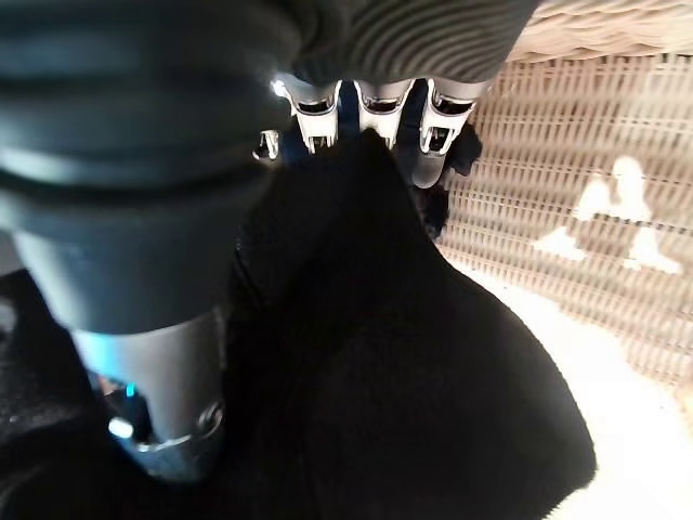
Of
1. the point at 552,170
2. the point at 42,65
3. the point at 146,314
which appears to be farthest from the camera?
the point at 552,170

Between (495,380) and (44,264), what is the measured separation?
0.343ft

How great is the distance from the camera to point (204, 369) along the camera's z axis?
0.244 feet

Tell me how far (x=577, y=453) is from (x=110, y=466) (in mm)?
120

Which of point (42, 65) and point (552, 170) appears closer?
point (42, 65)

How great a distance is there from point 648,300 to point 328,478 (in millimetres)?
281

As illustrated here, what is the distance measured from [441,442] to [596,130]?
0.803 feet

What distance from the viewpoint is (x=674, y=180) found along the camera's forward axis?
0.211 meters

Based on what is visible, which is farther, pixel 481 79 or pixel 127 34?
pixel 481 79

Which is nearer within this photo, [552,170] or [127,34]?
[127,34]

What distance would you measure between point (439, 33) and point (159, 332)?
0.083 m

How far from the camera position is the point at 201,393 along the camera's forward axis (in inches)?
3.01

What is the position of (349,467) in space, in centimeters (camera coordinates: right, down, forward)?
(0.5, 4.7, 8.4)

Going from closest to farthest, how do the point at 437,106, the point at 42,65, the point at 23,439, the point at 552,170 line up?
the point at 42,65 → the point at 23,439 → the point at 437,106 → the point at 552,170

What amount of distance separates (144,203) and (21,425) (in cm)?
7.7

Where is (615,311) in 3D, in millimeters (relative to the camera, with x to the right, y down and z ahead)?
(216, 27, 259)

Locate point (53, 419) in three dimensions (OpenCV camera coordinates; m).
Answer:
(-0.071, 0.037, 0.087)

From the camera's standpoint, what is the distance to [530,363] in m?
0.099

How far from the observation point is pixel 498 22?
0.236 feet

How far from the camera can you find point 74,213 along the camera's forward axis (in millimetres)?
50

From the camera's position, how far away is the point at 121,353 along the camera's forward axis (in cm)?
6.6

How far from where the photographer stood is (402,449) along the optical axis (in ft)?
0.282

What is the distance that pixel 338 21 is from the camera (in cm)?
6.4
